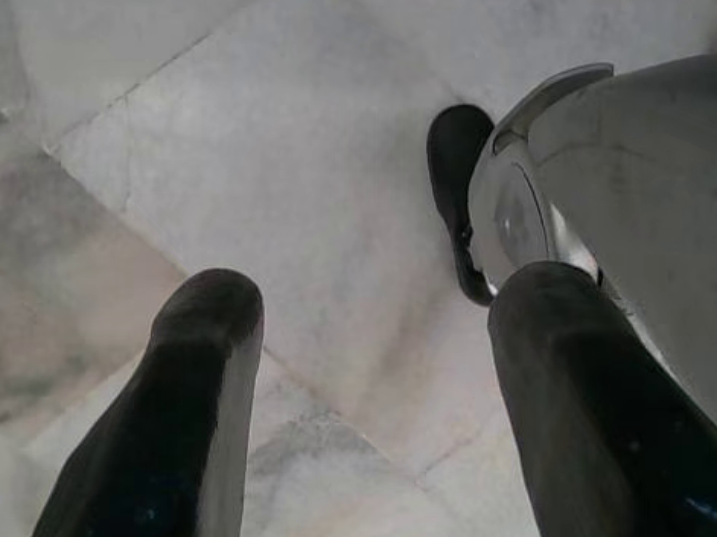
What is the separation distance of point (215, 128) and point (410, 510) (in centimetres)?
45.3

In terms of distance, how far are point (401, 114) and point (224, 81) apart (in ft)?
0.563

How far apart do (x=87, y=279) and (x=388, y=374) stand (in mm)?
330

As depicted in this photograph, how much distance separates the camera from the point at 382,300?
2.035 feet

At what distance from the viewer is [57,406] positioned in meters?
0.665

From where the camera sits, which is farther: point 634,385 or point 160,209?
point 160,209

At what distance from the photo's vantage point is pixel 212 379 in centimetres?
7.0

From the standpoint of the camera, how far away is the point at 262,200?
0.605 metres

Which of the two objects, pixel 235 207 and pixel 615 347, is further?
pixel 235 207

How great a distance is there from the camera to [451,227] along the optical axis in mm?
600

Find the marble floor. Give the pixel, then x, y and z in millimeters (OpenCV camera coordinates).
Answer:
(223, 139), at (-132, -126, 594)

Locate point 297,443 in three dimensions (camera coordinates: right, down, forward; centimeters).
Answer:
(-6.5, 18.9, 65.9)

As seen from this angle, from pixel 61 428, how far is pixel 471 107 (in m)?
0.557

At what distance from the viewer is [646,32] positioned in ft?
1.849

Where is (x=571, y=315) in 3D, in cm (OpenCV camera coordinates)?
(2.9, 0.6, 8.4)

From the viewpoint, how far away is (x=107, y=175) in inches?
23.79

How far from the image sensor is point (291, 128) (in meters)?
0.589
